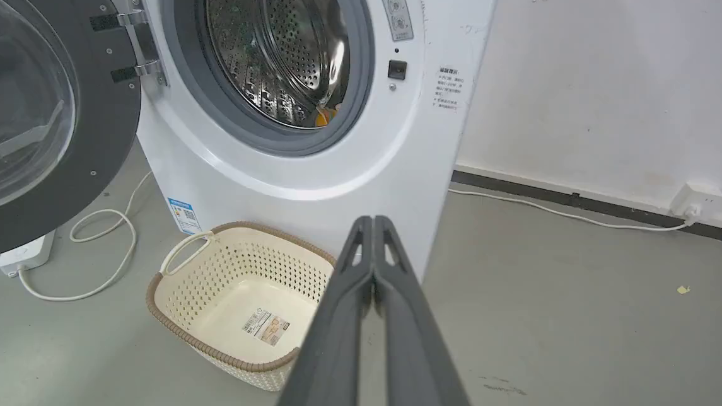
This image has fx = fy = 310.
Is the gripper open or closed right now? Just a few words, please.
Closed, fingertips together
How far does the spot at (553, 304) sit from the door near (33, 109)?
964 mm
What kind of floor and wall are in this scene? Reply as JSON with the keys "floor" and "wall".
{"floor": "smooth grey floor", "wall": "plain white wall"}
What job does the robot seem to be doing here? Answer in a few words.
Doing the laundry
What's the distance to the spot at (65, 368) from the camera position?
547 mm
